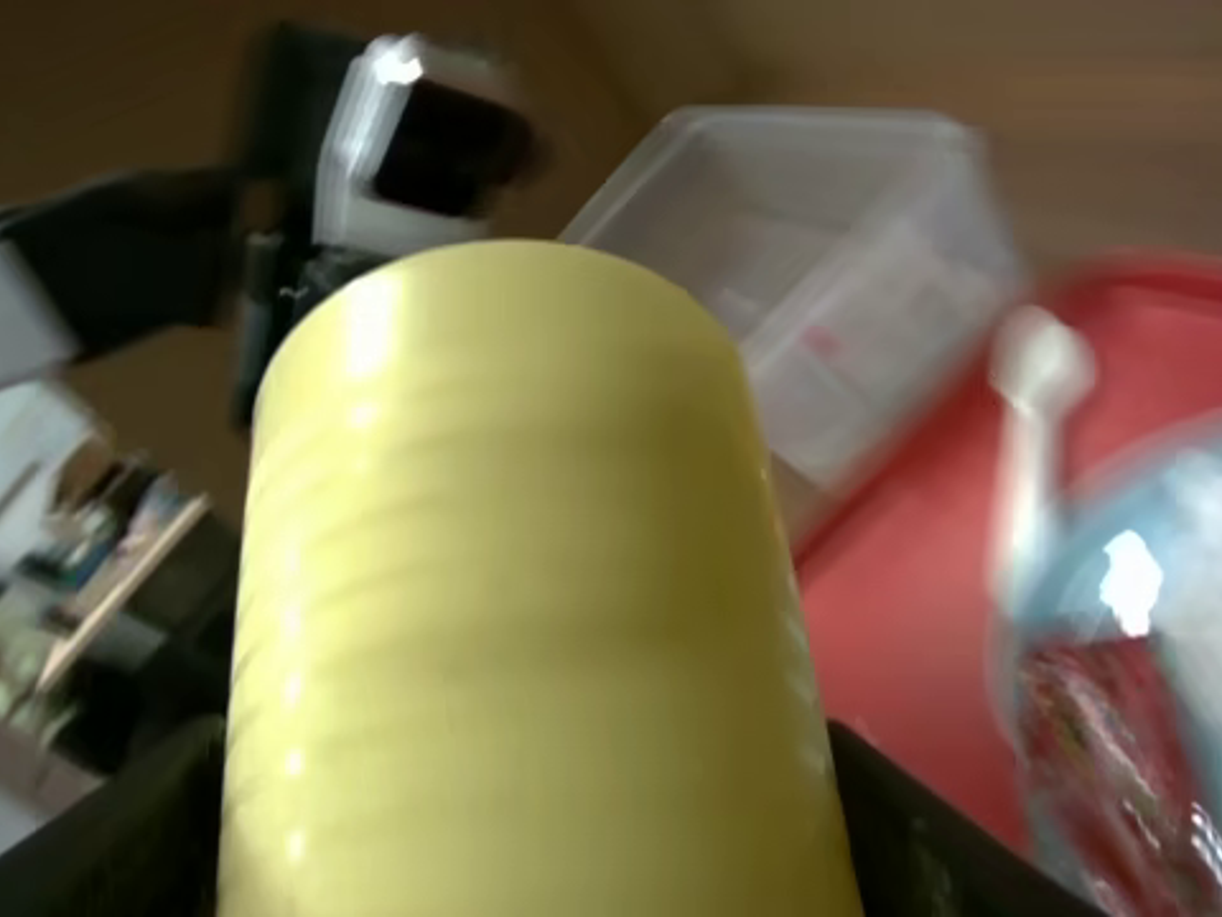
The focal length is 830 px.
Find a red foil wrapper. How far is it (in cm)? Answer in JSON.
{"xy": [1111, 778], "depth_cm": 26.5}
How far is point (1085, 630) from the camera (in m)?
0.307
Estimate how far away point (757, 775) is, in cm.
7.1
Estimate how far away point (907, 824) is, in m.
0.069
